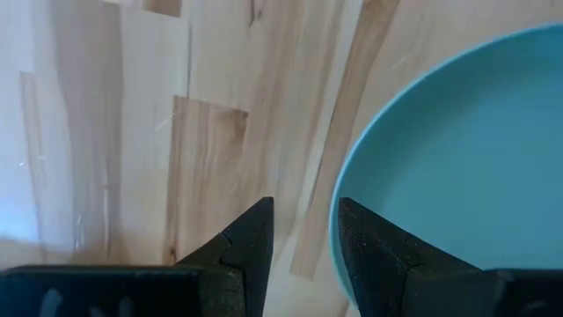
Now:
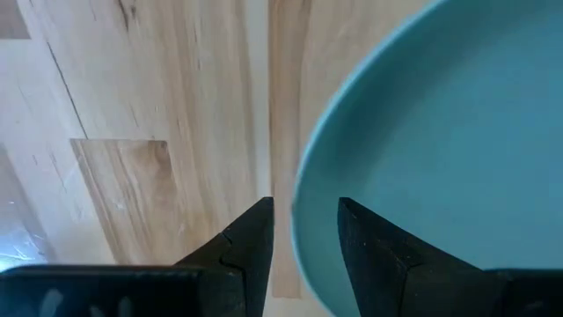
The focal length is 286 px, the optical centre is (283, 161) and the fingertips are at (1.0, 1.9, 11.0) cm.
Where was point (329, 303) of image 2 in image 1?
[348, 286]
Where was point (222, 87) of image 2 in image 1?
[304, 82]
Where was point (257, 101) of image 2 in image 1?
[327, 98]
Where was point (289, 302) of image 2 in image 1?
[302, 281]
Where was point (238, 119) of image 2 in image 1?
[309, 108]
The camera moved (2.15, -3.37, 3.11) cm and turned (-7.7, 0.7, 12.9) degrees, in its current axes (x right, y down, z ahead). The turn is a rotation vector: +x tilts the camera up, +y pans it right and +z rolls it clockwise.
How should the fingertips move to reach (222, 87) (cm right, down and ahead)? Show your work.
In image 1: (304, 82)
Lens distortion: small
Without the rotation = (304, 82) rotated by (7.7, -0.7, -12.9) degrees = (278, 37)
Parallax in x = 278 - 222 = 56 px
Pixels from centre = 278 - 283 = -5 px
Depth = (focal length · move right - pixels from centre · move ahead) / parallax = (286 · 2.15 - (-5) · 3.11) / 56 = (614.9 - (-15.55)) / 56 = 630.45 / 56 = 11.3 cm
Right of the camera = (x - centre x) · depth / focal length = (222 - 283) · 11.3 / 286 = -2.4 cm
Down from the camera = (y - centre y) · depth / focal length = (87 - 161) · 11.3 / 286 = -2.9 cm
From the fingertips = (right, down, depth) - fingertips = (-2.4, -2.9, 11.3) - (1.0, 1.9, 11.0) = (-3.4, -4.8, 0.3) cm
Between the fingers? no
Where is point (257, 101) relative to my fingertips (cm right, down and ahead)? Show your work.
In image 1: (327, 98)
Lens distortion: small
Without the rotation = (327, 98) rotated by (7.7, -0.7, -12.9) degrees = (305, 48)
Parallax in y = 48 - 101 = -53 px
Pixels from centre = 48 - 161 = -113 px
Depth = (focal length · move down - pixels from centre · move ahead) / parallax = (286 · (-3.37) - (-113) · 3.11) / (-53) = (-963.82 - (-351.43)) / (-53) = -612.39 / (-53) = 11.6 cm
Right of the camera = (x - centre x) · depth / focal length = (257 - 283) · 11.6 / 286 = -1.1 cm
Down from the camera = (y - centre y) · depth / focal length = (101 - 161) · 11.6 / 286 = -2.4 cm
From the fingertips = (right, down, depth) - fingertips = (-1.1, -2.4, 11.6) - (1.0, 1.9, 11.0) = (-2.1, -4.3, 0.6) cm
Between the fingers? no
